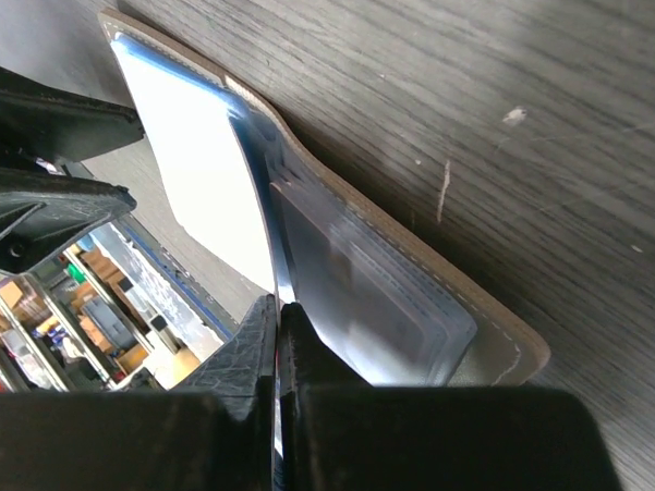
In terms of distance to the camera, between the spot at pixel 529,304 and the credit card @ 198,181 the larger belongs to the credit card @ 198,181.
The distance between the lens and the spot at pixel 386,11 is 7.6 centimeters.
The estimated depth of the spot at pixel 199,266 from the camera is 32.7 centimeters.
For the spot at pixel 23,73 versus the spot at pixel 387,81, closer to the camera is the spot at pixel 387,81.
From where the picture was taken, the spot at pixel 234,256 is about 18.6 centimeters away.
